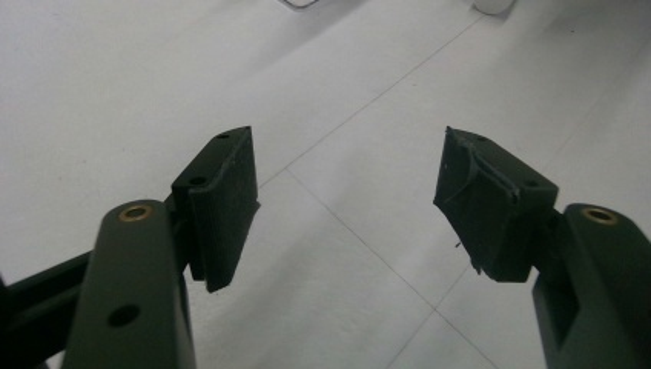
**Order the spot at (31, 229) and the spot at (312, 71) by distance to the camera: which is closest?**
The spot at (31, 229).

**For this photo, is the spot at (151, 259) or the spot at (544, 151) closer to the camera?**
The spot at (151, 259).

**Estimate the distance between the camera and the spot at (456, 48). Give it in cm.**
21.4 cm.

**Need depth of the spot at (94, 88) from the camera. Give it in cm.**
18.6 cm.

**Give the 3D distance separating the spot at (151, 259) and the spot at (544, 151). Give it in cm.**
19.1 cm.

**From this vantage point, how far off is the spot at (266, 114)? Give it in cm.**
18.2 cm.

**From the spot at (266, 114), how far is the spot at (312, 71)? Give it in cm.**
4.2 cm.

